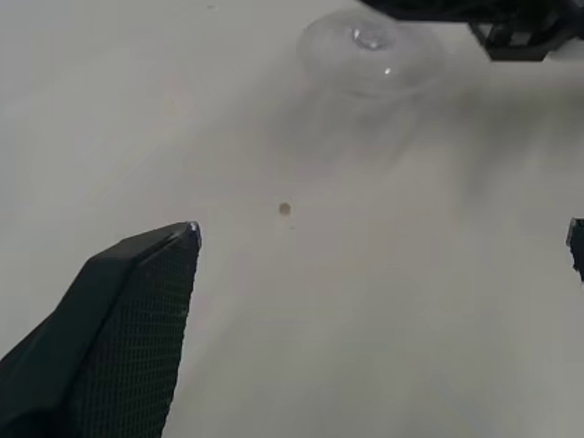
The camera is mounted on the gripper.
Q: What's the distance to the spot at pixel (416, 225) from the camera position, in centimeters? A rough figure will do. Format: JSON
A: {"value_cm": 25}
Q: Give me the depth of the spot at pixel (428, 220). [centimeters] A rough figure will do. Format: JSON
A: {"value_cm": 25}
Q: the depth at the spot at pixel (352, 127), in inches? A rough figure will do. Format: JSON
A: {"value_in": 12}
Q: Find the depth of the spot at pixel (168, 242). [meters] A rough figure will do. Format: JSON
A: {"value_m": 0.09}
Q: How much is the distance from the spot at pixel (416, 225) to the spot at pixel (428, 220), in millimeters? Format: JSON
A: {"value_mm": 8}
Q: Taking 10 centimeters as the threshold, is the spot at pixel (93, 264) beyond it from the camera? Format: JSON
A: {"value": false}
